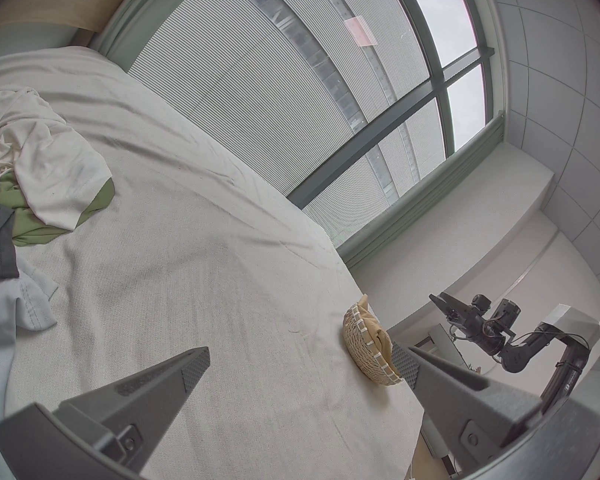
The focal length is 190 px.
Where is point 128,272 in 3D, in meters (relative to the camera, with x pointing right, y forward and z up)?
(-0.208, 0.182, -0.036)

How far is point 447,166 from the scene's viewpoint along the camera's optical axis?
156.9 cm

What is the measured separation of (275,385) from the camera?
0.240 m

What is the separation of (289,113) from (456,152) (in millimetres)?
1711

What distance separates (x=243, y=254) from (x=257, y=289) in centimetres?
8.8

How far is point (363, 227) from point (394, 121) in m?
0.985

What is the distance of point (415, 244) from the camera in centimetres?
184.6

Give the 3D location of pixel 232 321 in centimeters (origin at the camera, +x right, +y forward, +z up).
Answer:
(-10.4, 27.0, -12.4)

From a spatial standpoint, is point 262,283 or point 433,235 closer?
point 262,283

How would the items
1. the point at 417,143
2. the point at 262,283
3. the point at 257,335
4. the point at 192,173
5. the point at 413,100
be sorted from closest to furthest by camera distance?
the point at 257,335 < the point at 262,283 < the point at 192,173 < the point at 413,100 < the point at 417,143

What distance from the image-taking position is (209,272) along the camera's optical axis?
0.298m

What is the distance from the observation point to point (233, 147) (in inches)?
42.14

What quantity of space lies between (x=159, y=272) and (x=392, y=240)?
212.3 cm

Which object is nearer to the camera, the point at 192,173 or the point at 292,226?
the point at 192,173

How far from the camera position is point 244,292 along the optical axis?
1.102 feet

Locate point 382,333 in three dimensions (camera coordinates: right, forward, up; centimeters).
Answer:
(20.2, 41.7, -22.4)

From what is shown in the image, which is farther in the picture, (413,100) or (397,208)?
(397,208)

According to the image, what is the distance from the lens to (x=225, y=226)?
42.9 cm

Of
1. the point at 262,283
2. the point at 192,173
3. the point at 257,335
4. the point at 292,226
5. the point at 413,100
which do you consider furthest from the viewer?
the point at 413,100

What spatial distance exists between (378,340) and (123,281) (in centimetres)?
50.6

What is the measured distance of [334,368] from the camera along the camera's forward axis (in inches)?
14.68

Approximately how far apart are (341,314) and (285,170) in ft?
3.439

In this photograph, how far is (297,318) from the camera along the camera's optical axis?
41.0 centimetres
